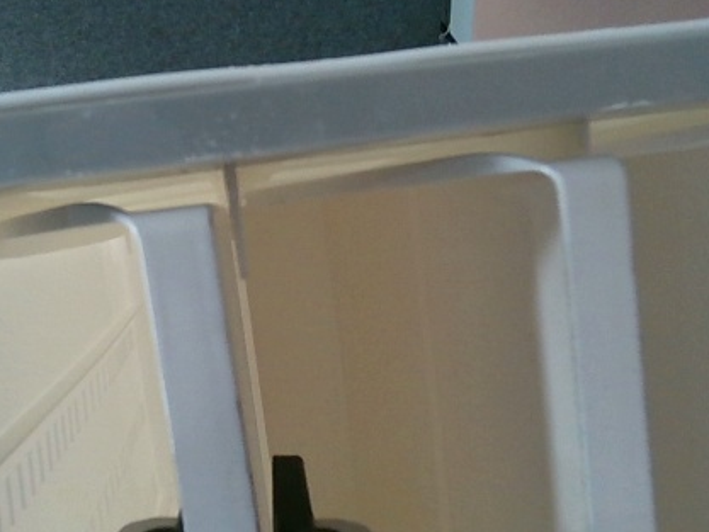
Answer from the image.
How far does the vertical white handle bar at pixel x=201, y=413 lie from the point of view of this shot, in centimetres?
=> 10.3
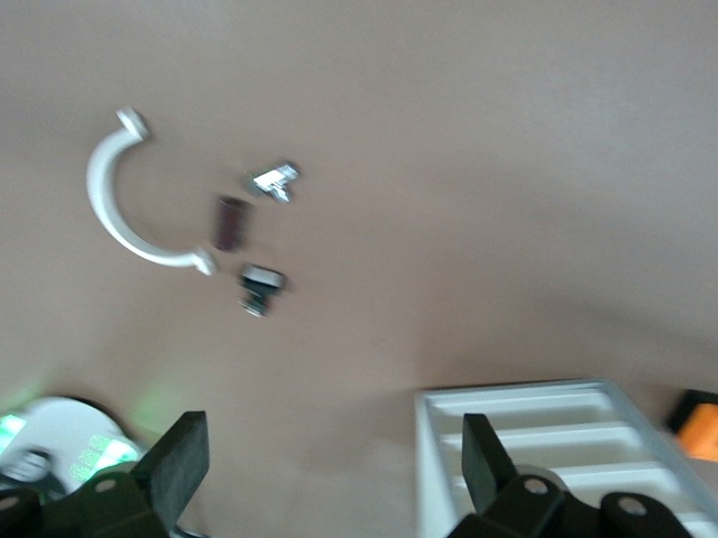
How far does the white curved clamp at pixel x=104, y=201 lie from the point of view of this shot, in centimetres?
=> 50.5
